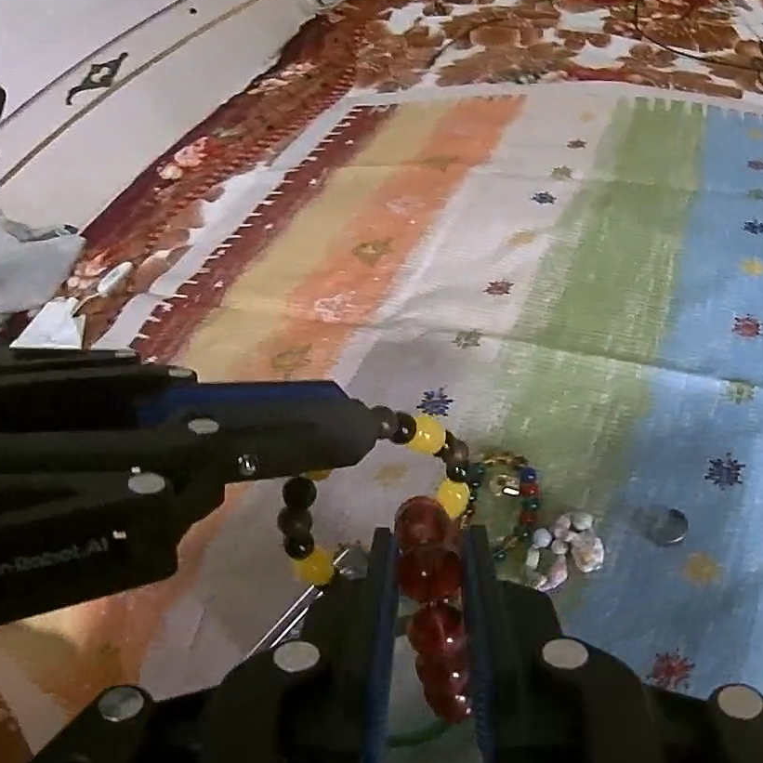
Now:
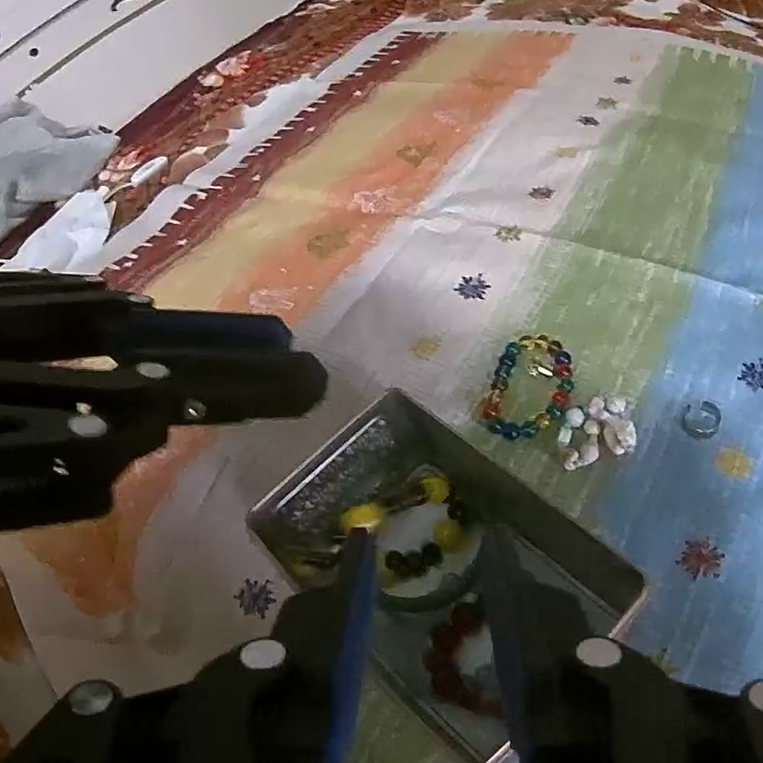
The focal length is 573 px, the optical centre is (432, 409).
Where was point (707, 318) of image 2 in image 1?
[672, 415]
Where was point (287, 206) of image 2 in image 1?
[249, 318]
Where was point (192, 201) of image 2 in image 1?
[158, 312]
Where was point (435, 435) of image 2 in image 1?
hidden
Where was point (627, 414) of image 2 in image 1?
[594, 529]
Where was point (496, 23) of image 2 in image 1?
[446, 90]
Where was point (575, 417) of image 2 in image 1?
[542, 538]
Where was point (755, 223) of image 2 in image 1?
[718, 297]
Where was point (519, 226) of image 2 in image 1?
[478, 329]
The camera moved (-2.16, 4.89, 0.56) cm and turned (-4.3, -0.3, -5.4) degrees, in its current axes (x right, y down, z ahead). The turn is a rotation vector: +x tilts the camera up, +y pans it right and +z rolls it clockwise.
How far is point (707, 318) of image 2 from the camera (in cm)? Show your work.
Match in image 1: (672, 415)
Lens distortion: too large to triangulate
Depth ≈ 32.1 cm
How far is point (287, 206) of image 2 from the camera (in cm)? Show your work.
Match in image 1: (249, 318)
Lens distortion: too large to triangulate
Depth ≈ 48.2 cm
